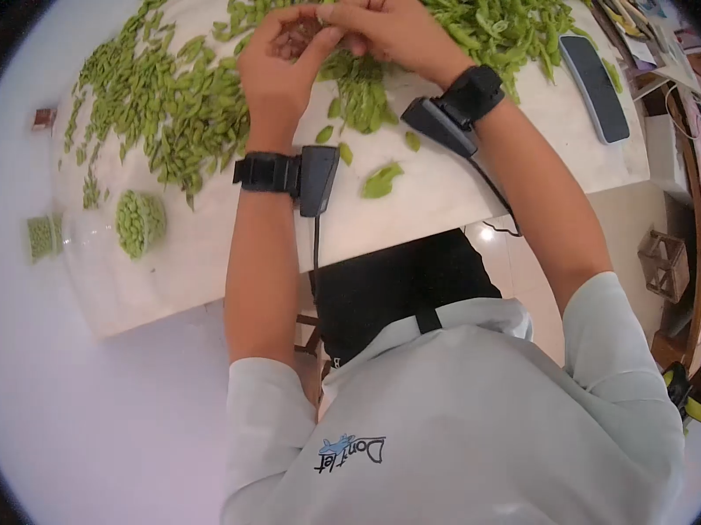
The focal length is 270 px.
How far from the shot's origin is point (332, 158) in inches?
9.84

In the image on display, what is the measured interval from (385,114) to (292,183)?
0.381 feet

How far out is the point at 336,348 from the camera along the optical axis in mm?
412

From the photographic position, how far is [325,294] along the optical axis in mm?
420

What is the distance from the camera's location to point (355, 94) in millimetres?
238

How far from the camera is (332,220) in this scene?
0.938ft

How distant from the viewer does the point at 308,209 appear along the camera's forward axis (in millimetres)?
255

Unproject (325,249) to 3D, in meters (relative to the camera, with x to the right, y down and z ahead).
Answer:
(-0.028, -0.014, 0.300)

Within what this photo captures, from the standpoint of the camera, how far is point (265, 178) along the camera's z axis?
23.0 cm

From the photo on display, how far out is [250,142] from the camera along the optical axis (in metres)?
0.22

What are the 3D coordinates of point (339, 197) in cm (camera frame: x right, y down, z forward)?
(-1.2, -6.8, 27.6)

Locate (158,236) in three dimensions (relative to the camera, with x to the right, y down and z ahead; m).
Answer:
(-0.266, -0.039, 0.304)

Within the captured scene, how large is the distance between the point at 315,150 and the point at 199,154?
163 millimetres

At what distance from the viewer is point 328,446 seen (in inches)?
8.20
